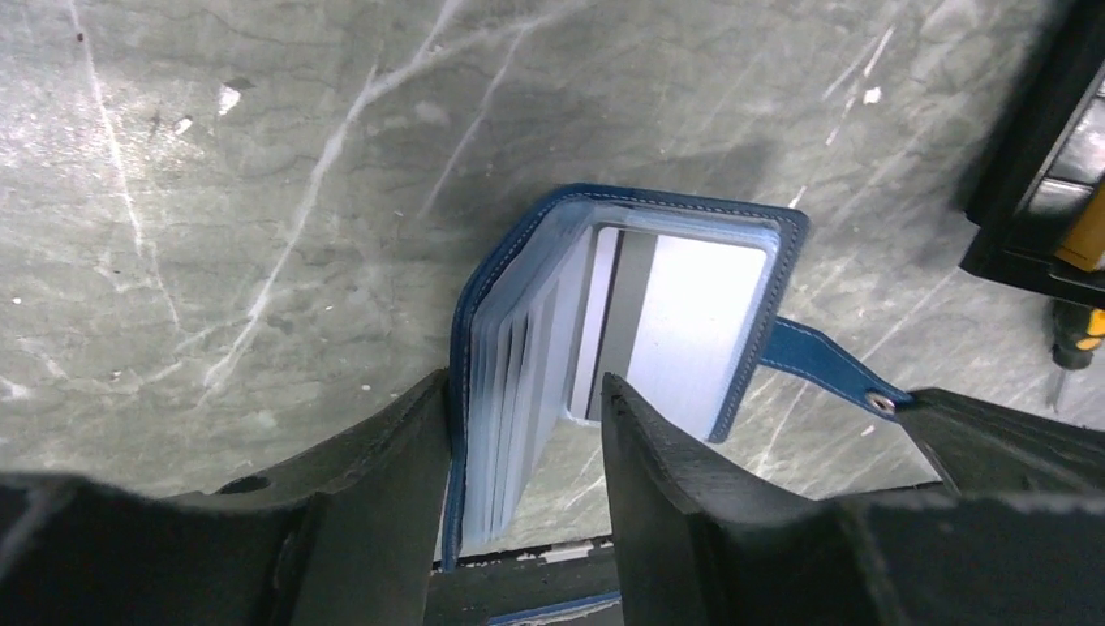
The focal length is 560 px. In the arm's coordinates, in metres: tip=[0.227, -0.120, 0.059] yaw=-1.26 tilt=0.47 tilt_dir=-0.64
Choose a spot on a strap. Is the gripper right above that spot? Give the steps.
Strap: at (815, 363)
Where the gripper would land: (525, 377)
Error right in the picture ≈ 0.110 m
Error up in the picture ≈ -0.030 m, after correcting for the viewing angle (in raw pixels, the point is above the landing spot)
Picture right, in the arm's axes = (cos(yaw), sin(yaw)) = (cos(-1.26), sin(-1.26)) = (0.306, -0.952)
Picture up, in the arm's axes = (-sin(yaw), cos(yaw)) = (0.952, 0.306)
Move = error right * picture right + error up * picture up = 0.110 * (0.306, -0.952) + (-0.030) * (0.952, 0.306) = (0.005, -0.114) m
Target = tip + move = (0.227, -0.120) + (0.005, -0.114) = (0.232, -0.234) m
Length of the move = sqrt(0.005^2 + (-0.114)^2) = 0.114 m
Lined up (within 0.02 m)? 0.114 >= 0.02, so no
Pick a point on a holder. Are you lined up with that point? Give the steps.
Holder: at (678, 300)
Where the gripper would land: (525, 377)
Error right in the picture ≈ 0.062 m
Error up in the picture ≈ -0.004 m
Picture right, in the arm's axes = (cos(yaw), sin(yaw)) = (cos(-1.26), sin(-1.26)) = (0.306, -0.952)
Picture up, in the arm's axes = (-sin(yaw), cos(yaw)) = (0.952, 0.306)
Move = error right * picture right + error up * picture up = 0.062 * (0.306, -0.952) + (-0.004) * (0.952, 0.306) = (0.015, -0.060) m
Target = tip + move = (0.227, -0.120) + (0.015, -0.060) = (0.242, -0.180) m
Length of the move = sqrt(0.015^2 + (-0.060)^2) = 0.062 m
Lined up (within 0.02 m)? 0.062 >= 0.02, so no
